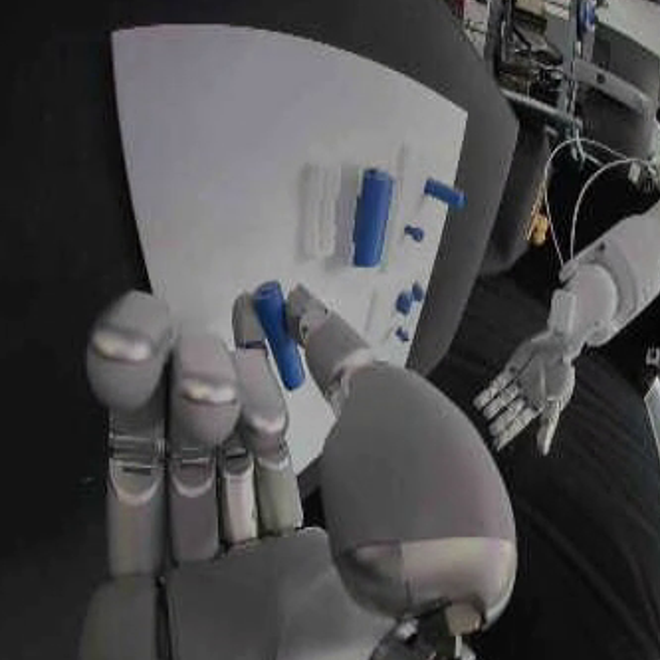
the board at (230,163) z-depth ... 140 millimeters
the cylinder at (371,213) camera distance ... 206 millimeters
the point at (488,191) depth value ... 494 millimeters
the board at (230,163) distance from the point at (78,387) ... 143 millimeters
